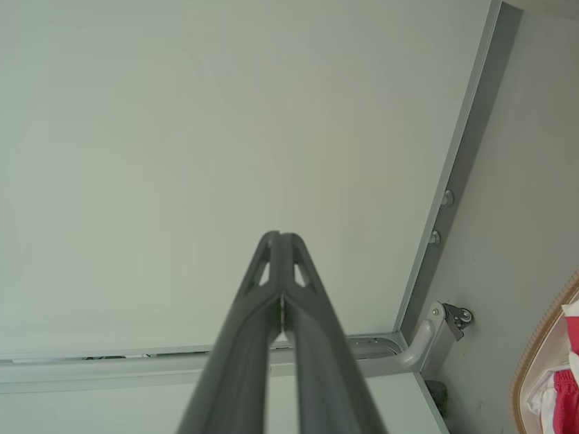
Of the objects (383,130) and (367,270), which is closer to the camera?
(383,130)

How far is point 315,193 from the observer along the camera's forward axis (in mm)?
707

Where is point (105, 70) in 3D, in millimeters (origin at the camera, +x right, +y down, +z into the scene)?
(-304, -244, 538)

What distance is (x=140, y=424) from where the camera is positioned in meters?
0.699

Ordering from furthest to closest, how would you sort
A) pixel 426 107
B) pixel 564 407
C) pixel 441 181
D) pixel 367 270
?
pixel 367 270 > pixel 441 181 > pixel 426 107 > pixel 564 407

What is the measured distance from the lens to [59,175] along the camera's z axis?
24.17 inches

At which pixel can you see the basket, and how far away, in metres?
(562,298), 0.377 metres

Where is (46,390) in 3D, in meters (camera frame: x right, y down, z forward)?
(-0.562, 0.403, 0.741)

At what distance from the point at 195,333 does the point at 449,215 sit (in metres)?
0.700

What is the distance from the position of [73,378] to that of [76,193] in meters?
0.460

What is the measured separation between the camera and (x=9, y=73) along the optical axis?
518 millimetres

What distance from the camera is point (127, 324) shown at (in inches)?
32.65

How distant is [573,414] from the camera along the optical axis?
36.6 cm

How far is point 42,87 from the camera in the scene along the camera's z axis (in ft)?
1.761

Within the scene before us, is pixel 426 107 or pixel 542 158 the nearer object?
pixel 542 158

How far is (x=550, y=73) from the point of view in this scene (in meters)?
0.550

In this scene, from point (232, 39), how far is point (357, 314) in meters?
0.715

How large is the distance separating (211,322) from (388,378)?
0.449m
